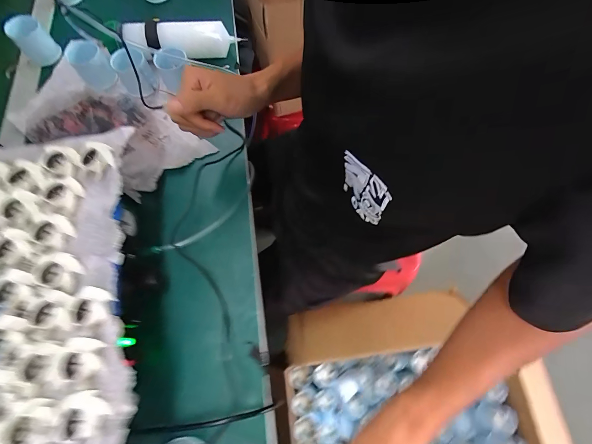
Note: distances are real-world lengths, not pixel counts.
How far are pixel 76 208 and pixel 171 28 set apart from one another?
348 millimetres

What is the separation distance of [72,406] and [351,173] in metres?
0.32

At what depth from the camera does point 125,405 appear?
24.2cm

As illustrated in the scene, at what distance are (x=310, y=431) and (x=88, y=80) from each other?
848 millimetres

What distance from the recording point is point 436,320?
71.6cm

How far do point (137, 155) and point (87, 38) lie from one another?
0.789 feet

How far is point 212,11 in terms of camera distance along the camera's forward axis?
0.63 meters

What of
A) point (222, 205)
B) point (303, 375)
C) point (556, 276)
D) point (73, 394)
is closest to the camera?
point (556, 276)

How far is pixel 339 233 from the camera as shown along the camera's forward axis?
0.50 metres

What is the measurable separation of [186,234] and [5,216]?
0.594ft

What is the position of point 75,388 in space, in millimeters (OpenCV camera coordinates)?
(-194, 147, 247)

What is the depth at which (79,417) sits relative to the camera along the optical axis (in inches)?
9.43

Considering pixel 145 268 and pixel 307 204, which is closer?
pixel 145 268

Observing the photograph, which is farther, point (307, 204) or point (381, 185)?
point (307, 204)

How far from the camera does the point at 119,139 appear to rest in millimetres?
332

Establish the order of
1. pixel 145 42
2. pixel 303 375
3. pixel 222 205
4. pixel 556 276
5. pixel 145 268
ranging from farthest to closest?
pixel 303 375 > pixel 145 42 > pixel 222 205 > pixel 145 268 > pixel 556 276

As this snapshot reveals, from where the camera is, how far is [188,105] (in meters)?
0.29

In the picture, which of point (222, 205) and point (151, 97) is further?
point (151, 97)

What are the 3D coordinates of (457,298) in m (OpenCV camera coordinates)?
(0.428, 0.204, 0.744)

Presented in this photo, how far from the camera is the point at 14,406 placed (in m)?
0.24

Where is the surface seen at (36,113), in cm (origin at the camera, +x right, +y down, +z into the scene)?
(-41.5, -17.4, 44.9)

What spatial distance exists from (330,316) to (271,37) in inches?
26.12

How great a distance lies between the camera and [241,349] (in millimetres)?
352
